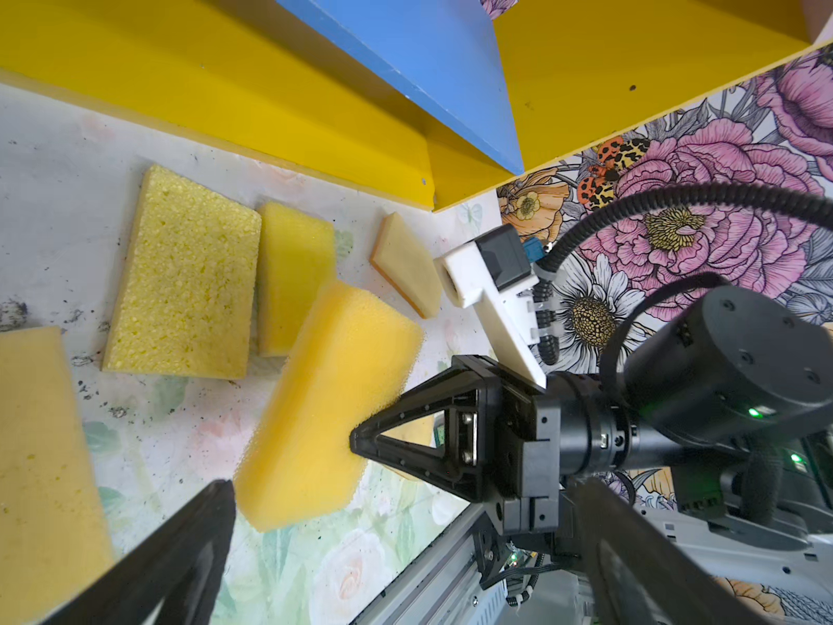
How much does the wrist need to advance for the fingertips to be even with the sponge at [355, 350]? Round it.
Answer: Approx. 10 cm.
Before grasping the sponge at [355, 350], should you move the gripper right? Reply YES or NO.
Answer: NO.
